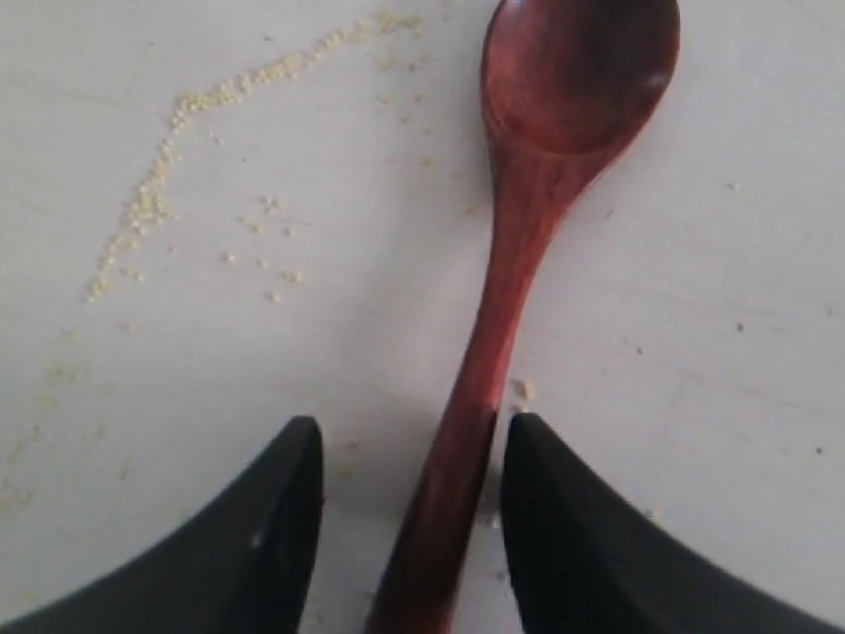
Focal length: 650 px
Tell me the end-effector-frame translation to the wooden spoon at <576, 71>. right 1.4 inches / up 2.6 inches / forward 2.1 inches
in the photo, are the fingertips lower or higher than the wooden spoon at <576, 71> lower
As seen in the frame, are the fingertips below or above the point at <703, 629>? above
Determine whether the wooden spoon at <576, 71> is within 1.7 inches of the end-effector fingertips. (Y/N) N
